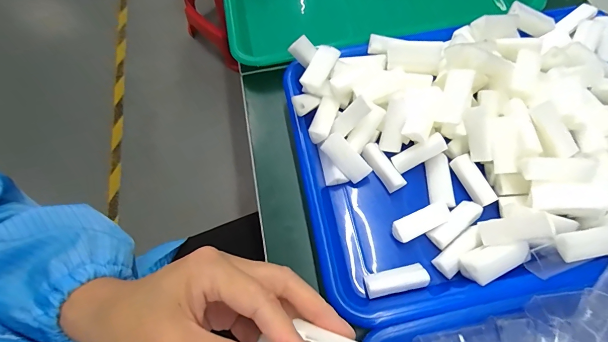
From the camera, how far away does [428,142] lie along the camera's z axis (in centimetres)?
28.6

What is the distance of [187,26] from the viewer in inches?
47.96

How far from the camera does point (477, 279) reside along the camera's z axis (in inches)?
9.52

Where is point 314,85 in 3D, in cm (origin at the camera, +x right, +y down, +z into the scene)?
(1.0, -7.8, 31.1)

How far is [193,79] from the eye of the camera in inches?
48.05

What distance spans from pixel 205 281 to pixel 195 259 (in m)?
0.016

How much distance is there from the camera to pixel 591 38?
1.064 ft

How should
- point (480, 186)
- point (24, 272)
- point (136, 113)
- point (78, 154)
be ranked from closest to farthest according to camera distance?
point (24, 272) < point (480, 186) < point (78, 154) < point (136, 113)

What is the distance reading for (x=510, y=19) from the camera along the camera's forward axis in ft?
1.037

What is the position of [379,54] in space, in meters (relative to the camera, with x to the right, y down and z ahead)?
(0.070, -0.109, 0.319)

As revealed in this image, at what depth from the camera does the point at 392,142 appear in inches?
11.85

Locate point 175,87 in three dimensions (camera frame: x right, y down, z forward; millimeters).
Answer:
(-461, -299, 1226)

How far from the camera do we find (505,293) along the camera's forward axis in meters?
0.241

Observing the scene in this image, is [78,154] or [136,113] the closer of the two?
[78,154]

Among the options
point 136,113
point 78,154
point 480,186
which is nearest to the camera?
point 480,186

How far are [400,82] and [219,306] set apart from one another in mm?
233

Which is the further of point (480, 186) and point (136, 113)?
point (136, 113)

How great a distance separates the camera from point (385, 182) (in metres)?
0.297

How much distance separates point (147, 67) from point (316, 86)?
1.169 meters

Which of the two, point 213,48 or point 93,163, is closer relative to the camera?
point 93,163

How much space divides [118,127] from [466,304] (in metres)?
1.189

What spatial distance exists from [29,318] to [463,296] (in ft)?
0.935
